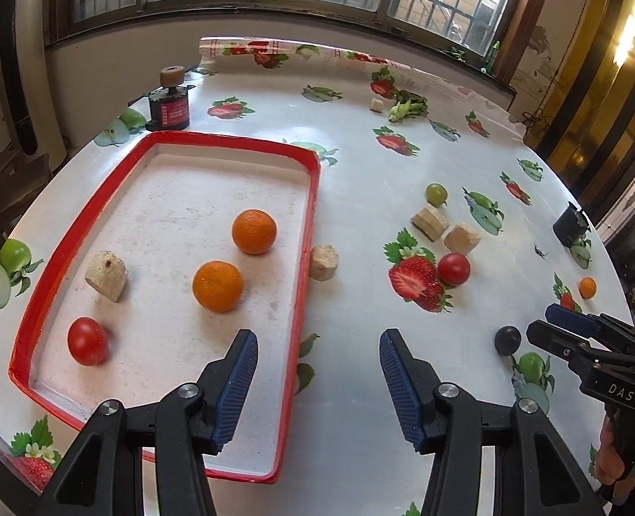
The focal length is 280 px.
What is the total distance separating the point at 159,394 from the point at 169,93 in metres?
0.354

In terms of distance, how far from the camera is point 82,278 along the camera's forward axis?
7.07 inches

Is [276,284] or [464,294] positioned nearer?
[276,284]

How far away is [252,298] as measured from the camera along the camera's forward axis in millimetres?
206

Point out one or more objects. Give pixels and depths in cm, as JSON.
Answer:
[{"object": "pale cork-like block", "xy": [107, 270], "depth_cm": 15.8}, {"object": "red tomato", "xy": [87, 341], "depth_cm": 13.1}, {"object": "red tray", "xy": [303, 256], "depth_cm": 21.6}]

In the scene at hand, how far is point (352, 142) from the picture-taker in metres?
0.383

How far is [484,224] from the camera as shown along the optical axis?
1.092 feet

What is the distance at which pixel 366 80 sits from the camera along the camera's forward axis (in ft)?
1.800

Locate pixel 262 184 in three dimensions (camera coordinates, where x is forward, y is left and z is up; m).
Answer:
(0.285, 0.057, 0.077)

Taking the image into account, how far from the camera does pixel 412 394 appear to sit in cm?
7.6

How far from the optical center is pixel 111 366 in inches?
5.83

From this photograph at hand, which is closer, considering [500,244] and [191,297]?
[191,297]

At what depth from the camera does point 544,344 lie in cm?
14.6

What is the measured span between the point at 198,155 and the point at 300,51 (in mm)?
341

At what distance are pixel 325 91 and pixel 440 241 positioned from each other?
1.327 ft

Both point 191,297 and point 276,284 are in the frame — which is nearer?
point 191,297

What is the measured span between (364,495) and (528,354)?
0.215 metres

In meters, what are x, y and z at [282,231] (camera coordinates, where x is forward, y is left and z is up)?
(0.252, 0.031, 0.024)
